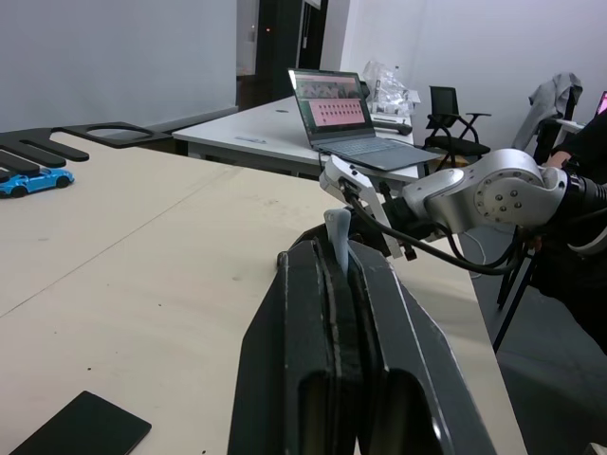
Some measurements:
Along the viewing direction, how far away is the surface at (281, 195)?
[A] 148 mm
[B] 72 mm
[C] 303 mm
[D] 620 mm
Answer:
D
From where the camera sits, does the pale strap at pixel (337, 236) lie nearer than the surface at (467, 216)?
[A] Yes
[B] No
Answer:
A
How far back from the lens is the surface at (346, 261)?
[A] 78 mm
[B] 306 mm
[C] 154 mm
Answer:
A
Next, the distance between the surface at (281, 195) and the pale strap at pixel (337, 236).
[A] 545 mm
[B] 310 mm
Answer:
A
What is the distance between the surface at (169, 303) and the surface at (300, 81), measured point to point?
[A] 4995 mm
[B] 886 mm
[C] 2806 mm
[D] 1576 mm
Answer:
B
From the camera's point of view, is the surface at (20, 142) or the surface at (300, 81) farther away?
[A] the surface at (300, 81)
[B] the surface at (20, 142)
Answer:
A
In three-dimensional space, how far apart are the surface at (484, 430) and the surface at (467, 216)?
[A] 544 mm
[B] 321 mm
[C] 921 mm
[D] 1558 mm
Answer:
B
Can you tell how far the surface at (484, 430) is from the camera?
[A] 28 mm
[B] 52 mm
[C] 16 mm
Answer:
B
